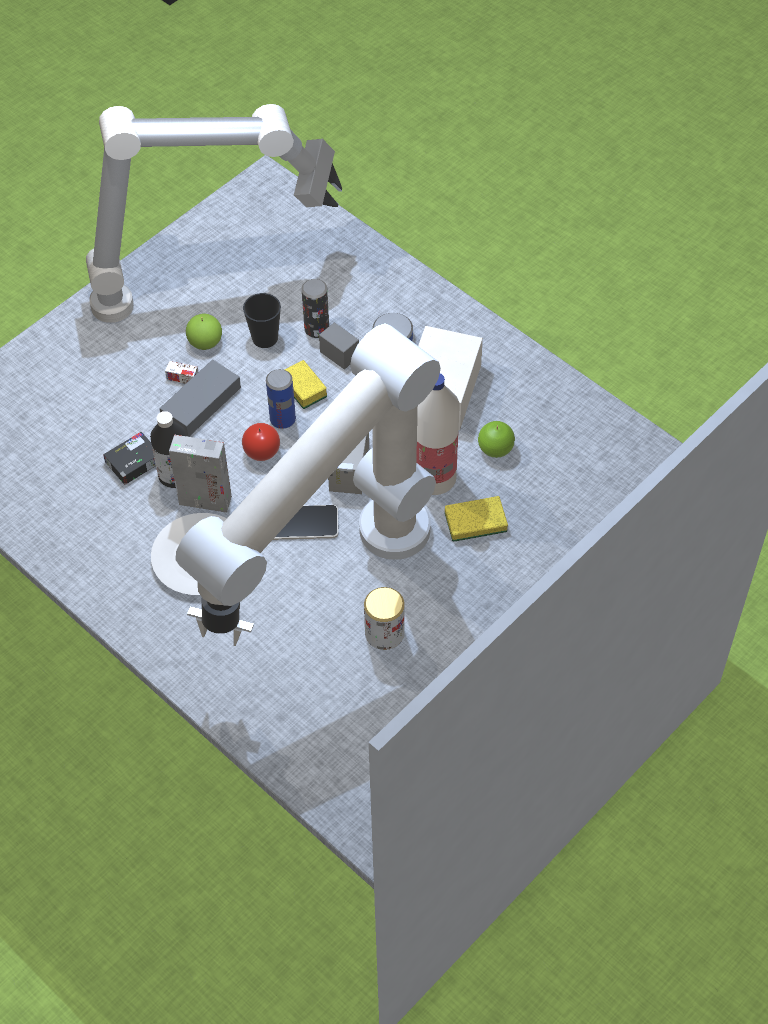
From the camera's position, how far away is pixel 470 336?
3535mm

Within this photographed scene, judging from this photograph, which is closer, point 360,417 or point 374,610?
point 360,417

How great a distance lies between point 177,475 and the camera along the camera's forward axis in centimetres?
333.2

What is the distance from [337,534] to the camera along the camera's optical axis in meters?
3.368

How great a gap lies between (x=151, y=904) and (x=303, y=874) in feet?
1.087

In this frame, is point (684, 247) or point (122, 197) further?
point (684, 247)

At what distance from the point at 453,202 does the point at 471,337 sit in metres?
1.445

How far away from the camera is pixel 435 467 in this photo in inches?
131.85

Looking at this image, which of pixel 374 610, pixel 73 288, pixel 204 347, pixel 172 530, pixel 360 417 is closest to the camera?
pixel 360 417

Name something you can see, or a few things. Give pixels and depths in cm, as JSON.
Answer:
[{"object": "sponge", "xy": [306, 385], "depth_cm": 354.3}, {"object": "can", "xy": [280, 398], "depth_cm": 343.4}]

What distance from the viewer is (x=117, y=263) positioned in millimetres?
3580

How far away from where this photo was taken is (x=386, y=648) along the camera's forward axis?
3222 mm

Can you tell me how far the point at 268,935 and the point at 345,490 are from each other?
0.992m

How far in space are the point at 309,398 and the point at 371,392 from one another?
0.623m

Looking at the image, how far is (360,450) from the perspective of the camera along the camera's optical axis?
11.111 ft

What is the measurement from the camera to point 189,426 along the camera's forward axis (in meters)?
3.490

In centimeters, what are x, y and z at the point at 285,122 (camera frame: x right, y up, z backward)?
(-19.1, 75.4, -336.8)

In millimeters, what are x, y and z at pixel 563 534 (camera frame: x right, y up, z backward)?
(348, -44, -3371)
